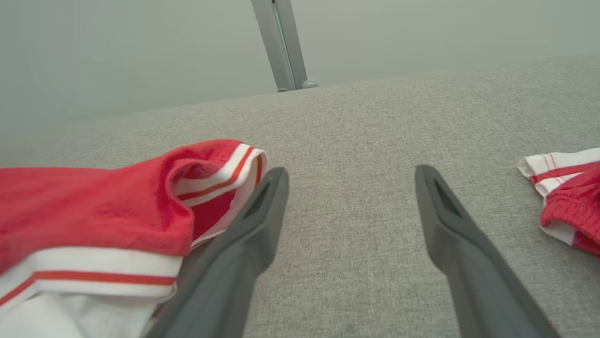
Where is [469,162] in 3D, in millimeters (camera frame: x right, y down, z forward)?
(123, -4, 220)

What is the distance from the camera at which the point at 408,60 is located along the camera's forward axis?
2.107 ft

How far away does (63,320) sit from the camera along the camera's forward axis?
152 millimetres

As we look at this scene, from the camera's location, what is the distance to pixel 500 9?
55.5 centimetres

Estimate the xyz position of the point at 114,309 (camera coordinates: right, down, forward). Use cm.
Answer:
(-7.6, 5.7, 14.3)

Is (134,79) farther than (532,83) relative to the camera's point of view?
Yes

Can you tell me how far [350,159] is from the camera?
0.822ft

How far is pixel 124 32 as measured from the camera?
66.6 cm

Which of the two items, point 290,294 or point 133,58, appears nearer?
point 290,294

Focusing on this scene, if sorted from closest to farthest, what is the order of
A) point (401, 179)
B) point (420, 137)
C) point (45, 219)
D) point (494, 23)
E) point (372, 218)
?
point (45, 219) → point (372, 218) → point (401, 179) → point (420, 137) → point (494, 23)

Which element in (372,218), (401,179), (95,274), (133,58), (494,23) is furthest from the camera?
(133,58)

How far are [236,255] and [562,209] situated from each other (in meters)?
0.166

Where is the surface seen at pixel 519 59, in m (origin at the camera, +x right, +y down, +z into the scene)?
(0.462, -0.229, 0.607)

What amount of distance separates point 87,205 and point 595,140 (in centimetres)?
32.4

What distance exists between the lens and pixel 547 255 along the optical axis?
0.513 ft

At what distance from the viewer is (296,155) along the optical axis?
270 mm

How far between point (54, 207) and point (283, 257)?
4.58 inches

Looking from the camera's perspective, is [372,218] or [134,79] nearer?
[372,218]

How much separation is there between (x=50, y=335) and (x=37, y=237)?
0.042 meters

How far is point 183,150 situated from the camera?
0.565 ft

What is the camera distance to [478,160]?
0.219m

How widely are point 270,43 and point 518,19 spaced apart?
49.7cm

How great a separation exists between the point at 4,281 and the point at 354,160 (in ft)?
0.701
